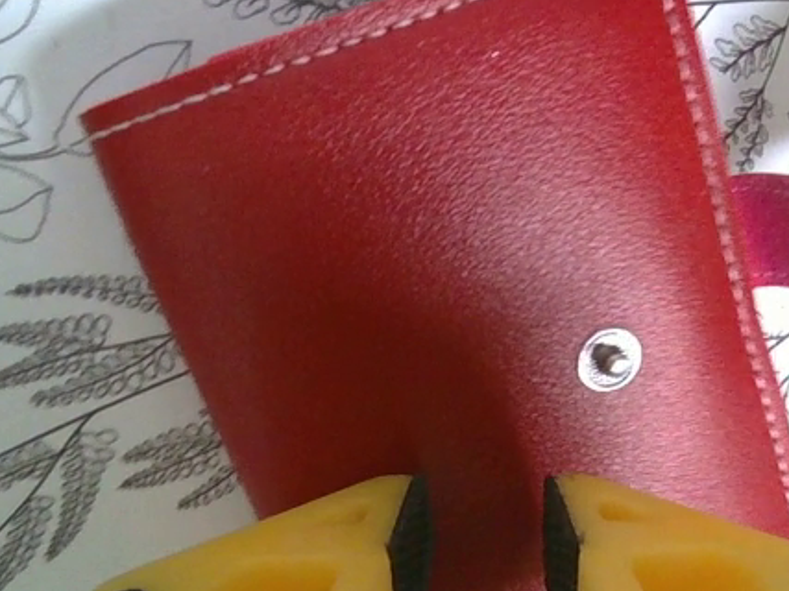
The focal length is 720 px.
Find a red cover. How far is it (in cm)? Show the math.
Location: (388, 209)
Edges: (219, 425), (739, 245)
Size in the image = √((739 − 219)² + (425 − 245)²) = 550 px
Actual size ≈ 7.1 cm
Distance = focal length × actual size / size in the image = 720 × 7.1 / 550 = 9.3 cm
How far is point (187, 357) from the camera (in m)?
0.087
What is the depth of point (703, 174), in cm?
9.3
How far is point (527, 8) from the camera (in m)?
0.084
